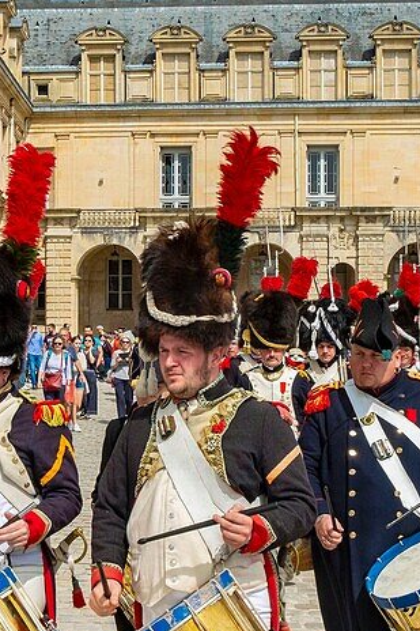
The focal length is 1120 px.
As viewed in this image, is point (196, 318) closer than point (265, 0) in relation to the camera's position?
Yes

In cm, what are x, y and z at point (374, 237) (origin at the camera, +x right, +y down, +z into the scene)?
(676, -322, 4695)

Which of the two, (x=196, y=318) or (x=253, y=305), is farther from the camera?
(x=253, y=305)

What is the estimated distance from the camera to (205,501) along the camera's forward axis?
140 inches

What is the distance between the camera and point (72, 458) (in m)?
4.13

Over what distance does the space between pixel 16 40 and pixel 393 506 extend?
140 ft

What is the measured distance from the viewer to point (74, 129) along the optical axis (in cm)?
4820

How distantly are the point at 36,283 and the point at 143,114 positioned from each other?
146 ft

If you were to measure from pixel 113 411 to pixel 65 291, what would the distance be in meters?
20.2

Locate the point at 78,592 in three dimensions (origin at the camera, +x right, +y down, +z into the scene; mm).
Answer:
(-485, 1016, 4087)

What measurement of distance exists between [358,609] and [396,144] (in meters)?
45.0

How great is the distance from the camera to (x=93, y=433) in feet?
68.2

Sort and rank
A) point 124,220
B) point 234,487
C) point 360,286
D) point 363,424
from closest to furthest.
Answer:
point 234,487, point 363,424, point 360,286, point 124,220

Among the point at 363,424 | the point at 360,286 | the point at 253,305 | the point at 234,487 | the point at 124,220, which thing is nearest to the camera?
the point at 234,487

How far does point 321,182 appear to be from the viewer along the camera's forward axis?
48397 millimetres

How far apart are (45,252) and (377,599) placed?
41754mm

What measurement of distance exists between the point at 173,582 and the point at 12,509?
2.45 ft

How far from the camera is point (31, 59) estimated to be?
1972 inches

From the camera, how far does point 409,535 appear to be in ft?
15.1

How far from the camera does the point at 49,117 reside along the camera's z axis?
47.8 metres

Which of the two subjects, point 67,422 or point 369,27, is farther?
point 369,27

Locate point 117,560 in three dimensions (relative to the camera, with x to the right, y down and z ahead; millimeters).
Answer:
(-302, 799, 3630)

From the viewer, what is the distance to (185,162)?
48.6m
